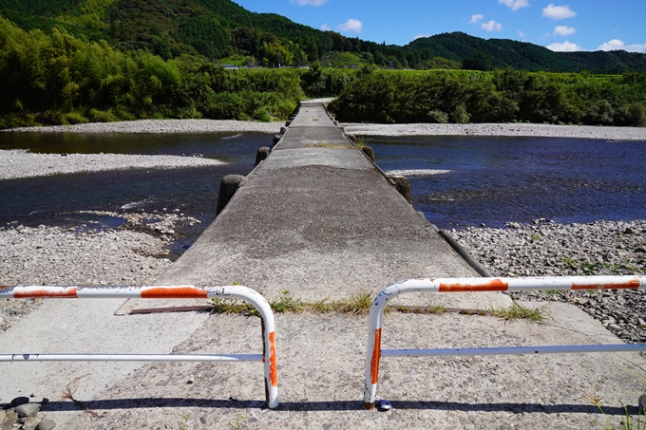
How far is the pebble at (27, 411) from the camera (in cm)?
194.4
